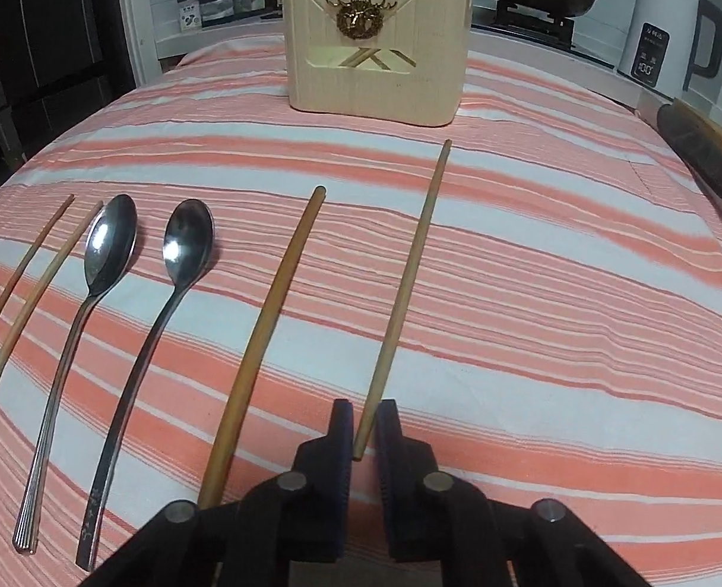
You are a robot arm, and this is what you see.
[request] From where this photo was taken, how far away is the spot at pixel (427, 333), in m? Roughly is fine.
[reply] It's about 0.15 metres away.
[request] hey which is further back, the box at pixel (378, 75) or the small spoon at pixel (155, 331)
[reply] I think the box.
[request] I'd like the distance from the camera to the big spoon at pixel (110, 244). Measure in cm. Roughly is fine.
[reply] The big spoon at pixel (110, 244) sits about 17 centimetres away.
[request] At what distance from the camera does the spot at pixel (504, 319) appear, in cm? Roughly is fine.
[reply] That's 15 centimetres.
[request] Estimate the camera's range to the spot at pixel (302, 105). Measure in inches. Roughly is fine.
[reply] About 12 inches from the camera.
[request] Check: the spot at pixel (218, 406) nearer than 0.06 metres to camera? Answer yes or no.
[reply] No
